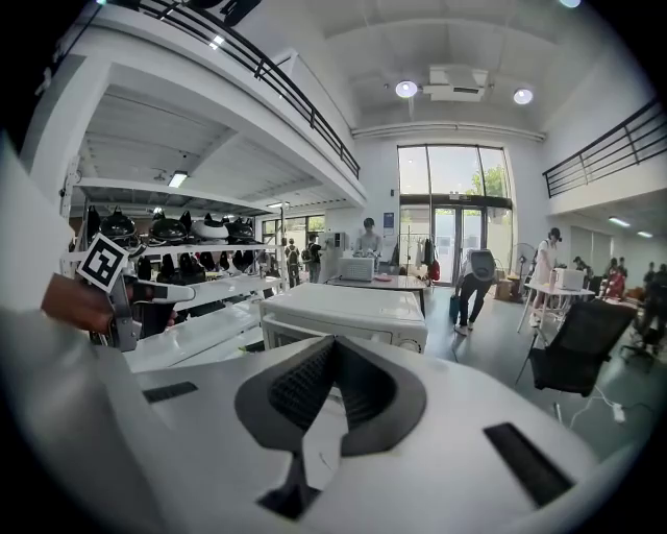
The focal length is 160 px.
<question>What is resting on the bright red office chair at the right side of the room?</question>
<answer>The chair there is black, not red.</answer>
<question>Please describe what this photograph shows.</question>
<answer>The photograph is a wide-angle view from a gripper with dark jaws, showing a bright, high-ceilinged indoor space with a white box-shaped appliance in front, shelves of dark objects on the left, and several people in the background.</answer>
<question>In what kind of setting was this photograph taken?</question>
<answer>A large, bright indoor workspace</answer>
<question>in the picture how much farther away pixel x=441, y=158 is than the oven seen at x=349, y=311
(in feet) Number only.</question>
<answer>11.3</answer>
